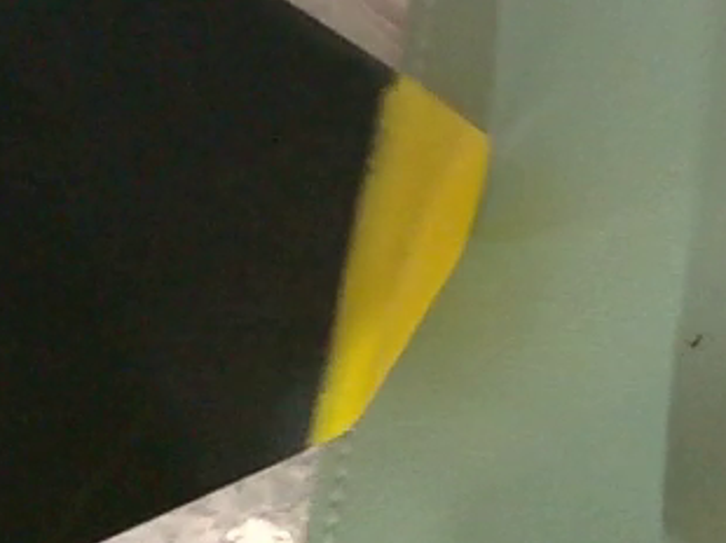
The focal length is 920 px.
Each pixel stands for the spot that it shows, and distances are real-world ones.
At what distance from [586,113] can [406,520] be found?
0.06 meters

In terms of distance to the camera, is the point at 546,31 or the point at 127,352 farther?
the point at 546,31

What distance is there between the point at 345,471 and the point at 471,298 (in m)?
0.03

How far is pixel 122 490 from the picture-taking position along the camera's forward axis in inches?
3.24

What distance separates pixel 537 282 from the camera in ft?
0.38

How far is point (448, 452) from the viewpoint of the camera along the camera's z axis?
0.12 m

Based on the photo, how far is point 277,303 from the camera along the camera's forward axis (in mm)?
84

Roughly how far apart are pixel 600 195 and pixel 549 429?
1.19 inches

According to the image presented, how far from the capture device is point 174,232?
0.07m

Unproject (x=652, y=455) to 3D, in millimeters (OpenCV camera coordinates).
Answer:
(35, 22, 108)

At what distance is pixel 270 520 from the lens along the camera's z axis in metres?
0.13

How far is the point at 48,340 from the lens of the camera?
0.07m

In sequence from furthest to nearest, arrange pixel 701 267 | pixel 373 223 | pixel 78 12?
pixel 701 267
pixel 373 223
pixel 78 12

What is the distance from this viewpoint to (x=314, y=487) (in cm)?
12.7

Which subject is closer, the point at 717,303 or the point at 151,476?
the point at 151,476

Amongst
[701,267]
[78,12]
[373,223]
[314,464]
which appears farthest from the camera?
[314,464]

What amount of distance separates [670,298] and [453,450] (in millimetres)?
34

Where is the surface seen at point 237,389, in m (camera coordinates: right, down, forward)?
(-0.011, 0.011, 0.085)

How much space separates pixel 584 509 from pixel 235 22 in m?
0.07

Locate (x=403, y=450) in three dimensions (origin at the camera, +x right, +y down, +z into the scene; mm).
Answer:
(6, 24, 122)

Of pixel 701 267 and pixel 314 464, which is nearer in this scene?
pixel 701 267

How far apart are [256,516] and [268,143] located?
0.07m

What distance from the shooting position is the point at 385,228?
88mm
